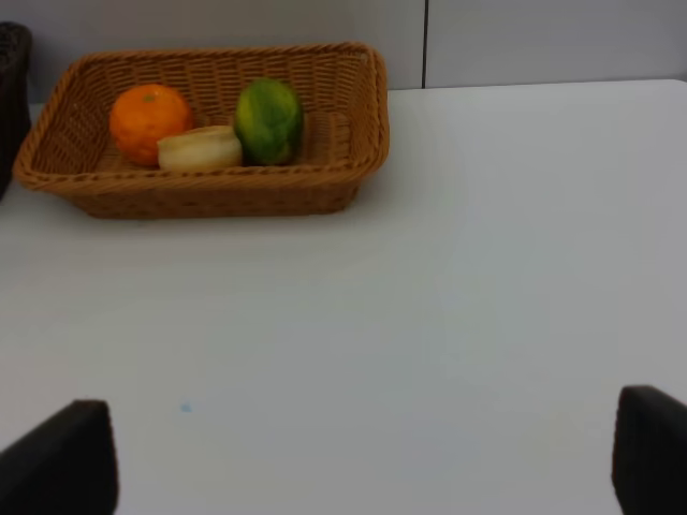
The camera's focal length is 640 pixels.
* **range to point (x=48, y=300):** 0.510 m
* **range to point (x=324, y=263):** 0.521 m
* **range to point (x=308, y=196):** 0.534 m
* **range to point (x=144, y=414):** 0.431 m
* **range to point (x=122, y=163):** 0.616 m
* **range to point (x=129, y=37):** 0.650 m
